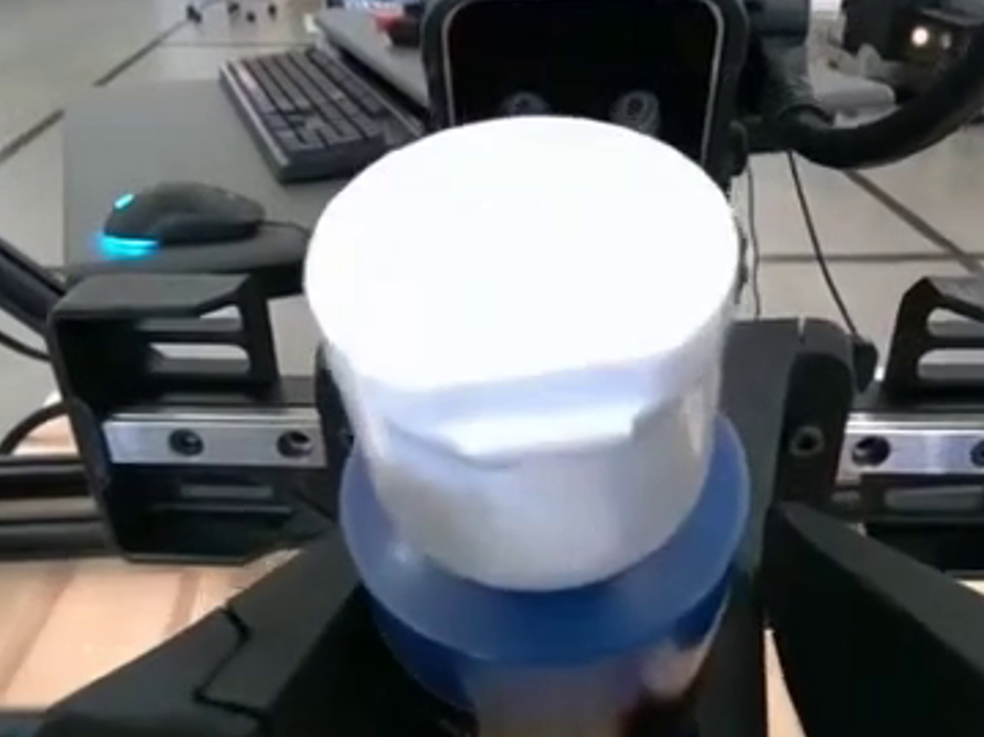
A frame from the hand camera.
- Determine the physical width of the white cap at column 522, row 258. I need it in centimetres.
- about 2.5 centimetres
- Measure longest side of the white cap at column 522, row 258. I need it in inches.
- about 1.4 inches
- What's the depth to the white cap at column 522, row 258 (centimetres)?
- about 6.0 centimetres
